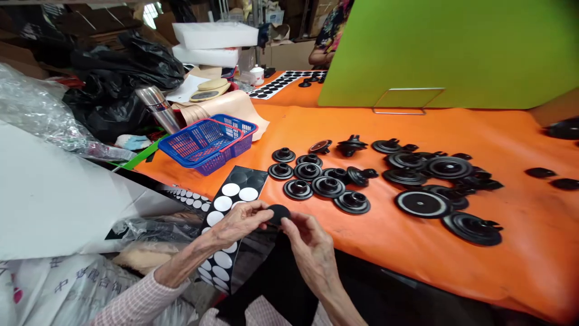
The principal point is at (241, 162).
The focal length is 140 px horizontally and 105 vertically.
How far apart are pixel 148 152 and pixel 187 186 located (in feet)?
0.76

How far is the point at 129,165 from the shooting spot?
45.2cm

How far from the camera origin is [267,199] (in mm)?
326

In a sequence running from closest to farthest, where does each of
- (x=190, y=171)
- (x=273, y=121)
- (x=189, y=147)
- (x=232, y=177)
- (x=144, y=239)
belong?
(x=232, y=177), (x=190, y=171), (x=189, y=147), (x=273, y=121), (x=144, y=239)

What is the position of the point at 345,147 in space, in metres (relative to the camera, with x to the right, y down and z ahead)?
(0.277, -0.054, 0.376)

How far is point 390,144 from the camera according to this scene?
38.1 cm

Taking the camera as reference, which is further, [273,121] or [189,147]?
[273,121]

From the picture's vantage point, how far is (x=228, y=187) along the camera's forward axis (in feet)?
1.17

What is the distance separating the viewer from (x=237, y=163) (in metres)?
0.41

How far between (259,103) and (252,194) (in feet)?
1.97

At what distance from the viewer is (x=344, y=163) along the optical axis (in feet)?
1.23

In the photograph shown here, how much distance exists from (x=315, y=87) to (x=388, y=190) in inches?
28.58

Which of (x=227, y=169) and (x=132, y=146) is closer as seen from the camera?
(x=227, y=169)

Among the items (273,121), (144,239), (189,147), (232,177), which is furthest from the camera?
(144,239)

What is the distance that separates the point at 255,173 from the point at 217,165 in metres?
0.11

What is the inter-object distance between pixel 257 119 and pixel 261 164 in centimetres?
27.2

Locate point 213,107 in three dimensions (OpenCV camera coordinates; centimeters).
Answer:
(-8.9, -23.0, 44.7)

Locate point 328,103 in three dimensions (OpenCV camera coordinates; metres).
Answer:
(0.337, -0.307, 0.547)

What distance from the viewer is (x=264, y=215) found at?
22.6cm

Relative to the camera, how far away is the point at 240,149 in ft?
1.39

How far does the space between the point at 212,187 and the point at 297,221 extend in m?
0.22

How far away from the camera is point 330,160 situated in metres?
0.39

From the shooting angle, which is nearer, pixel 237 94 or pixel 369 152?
pixel 369 152
